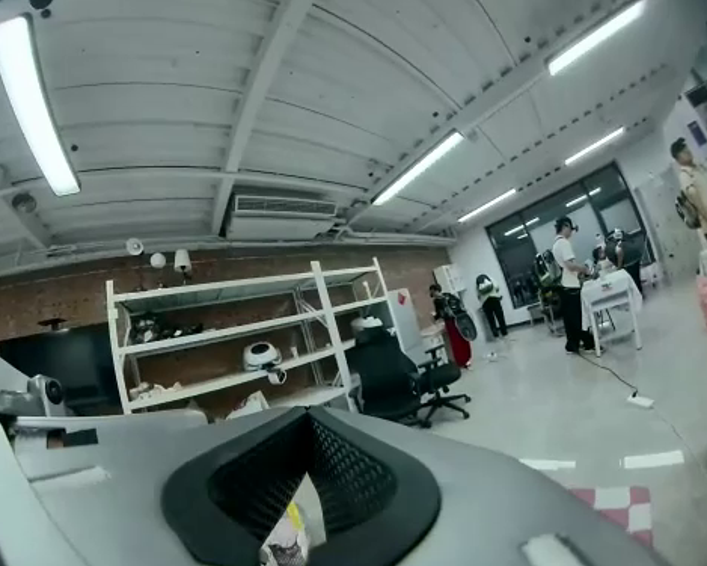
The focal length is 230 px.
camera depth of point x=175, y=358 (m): 1.75
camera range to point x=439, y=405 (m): 2.22
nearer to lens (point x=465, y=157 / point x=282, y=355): point x=282, y=355
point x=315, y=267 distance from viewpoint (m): 2.43
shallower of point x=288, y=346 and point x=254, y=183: point x=254, y=183
